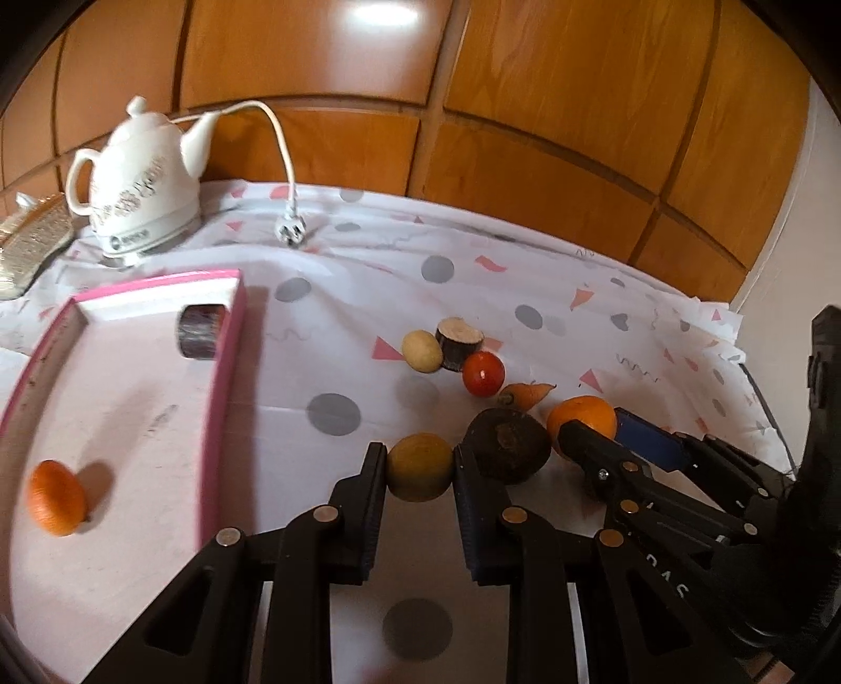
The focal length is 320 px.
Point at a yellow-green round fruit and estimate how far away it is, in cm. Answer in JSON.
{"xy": [420, 466], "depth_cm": 10.8}
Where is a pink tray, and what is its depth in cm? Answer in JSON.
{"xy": [226, 363], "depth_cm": 16.2}
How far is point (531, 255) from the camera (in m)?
0.383
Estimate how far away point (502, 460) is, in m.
0.157
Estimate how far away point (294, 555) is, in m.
0.061
